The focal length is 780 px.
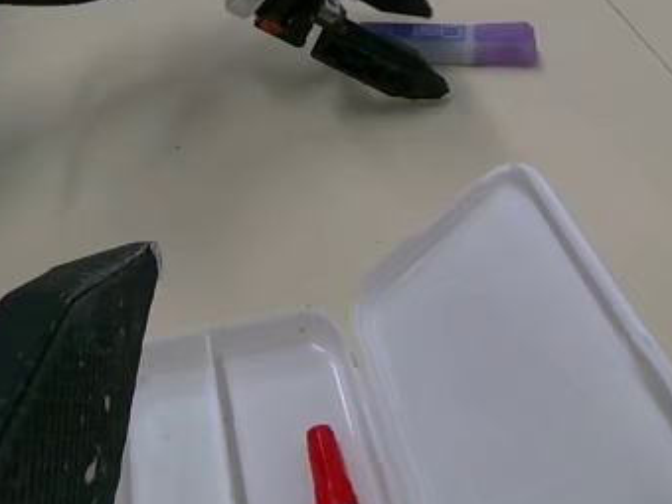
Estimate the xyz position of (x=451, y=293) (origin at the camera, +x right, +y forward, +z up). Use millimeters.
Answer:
(40, 270, -14)

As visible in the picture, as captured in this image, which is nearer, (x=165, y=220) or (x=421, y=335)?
(x=421, y=335)

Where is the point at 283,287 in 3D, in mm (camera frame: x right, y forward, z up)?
(-21, 322, -14)

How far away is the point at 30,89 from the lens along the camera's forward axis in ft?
1.417

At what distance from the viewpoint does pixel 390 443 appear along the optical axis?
26.8 cm

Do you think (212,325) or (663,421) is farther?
(212,325)

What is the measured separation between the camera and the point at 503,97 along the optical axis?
0.412m

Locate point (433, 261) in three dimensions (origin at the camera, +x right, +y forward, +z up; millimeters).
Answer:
(35, 281, -3)

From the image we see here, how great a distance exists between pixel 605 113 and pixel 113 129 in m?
0.258

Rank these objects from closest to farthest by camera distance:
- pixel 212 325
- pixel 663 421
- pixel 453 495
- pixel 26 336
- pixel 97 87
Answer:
pixel 26 336 < pixel 663 421 < pixel 453 495 < pixel 212 325 < pixel 97 87

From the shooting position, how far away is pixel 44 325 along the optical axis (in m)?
0.074

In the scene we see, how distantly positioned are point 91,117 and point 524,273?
265 millimetres

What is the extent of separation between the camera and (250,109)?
1.350 feet

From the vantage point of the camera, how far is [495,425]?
239 mm

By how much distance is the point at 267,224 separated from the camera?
13.78 inches

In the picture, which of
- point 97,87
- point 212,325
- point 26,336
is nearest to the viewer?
point 26,336

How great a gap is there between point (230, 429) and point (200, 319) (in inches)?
2.06

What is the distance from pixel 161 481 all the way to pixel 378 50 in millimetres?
226

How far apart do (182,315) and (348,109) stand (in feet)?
0.503

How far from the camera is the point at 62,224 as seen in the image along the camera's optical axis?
357mm

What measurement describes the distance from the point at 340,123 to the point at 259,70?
0.069 meters

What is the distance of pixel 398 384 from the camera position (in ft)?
0.917
